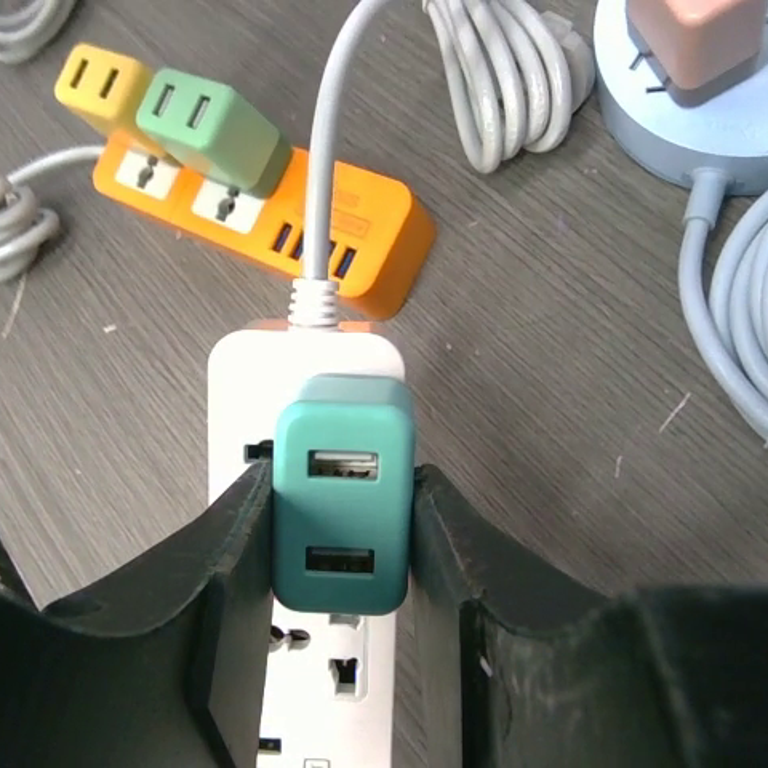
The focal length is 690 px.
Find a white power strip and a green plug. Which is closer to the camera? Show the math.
White power strip: at (332, 663), depth ~ 17.7 cm
Green plug: at (196, 116), depth ~ 24.6 cm
Comparison: 17.7 < 24.6
Closer to the camera: white power strip
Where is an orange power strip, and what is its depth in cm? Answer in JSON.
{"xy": [380, 216], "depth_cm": 26.1}
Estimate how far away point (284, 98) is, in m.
0.325
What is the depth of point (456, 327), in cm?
27.4
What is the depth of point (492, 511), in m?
0.257
